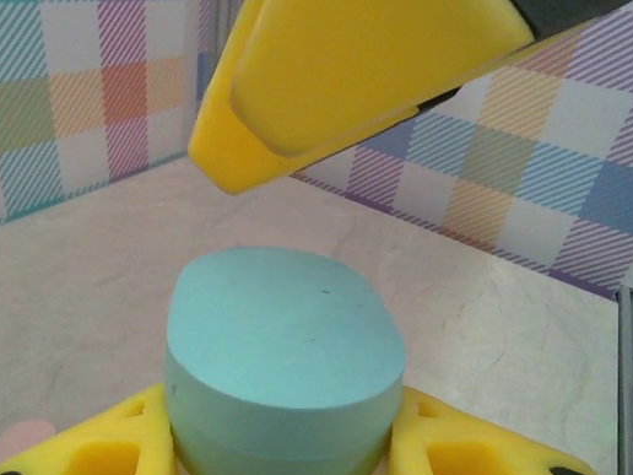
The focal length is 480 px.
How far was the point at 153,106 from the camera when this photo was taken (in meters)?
0.80

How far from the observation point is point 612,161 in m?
0.67

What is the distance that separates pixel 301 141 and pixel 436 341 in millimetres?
502

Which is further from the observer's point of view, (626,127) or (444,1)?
(626,127)

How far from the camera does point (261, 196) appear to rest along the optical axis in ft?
2.53

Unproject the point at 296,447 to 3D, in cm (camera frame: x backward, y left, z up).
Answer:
(-6.3, 0.3, -2.7)

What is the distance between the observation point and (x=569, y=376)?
530 millimetres

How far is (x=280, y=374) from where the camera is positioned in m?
0.07

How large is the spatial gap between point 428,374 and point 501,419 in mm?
75

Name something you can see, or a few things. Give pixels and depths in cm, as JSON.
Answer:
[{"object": "light blue oval charging case", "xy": [283, 365], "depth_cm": 6.7}]

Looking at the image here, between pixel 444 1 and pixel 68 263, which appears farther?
pixel 68 263

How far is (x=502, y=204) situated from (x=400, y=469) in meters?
0.75

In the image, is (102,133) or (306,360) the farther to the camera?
(102,133)

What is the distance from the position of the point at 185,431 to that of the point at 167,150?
860 mm

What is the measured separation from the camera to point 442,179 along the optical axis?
791mm

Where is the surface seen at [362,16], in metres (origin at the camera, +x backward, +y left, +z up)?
(-0.065, -0.006, 0.030)

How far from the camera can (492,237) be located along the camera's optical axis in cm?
78.6

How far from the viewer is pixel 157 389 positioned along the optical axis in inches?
3.18
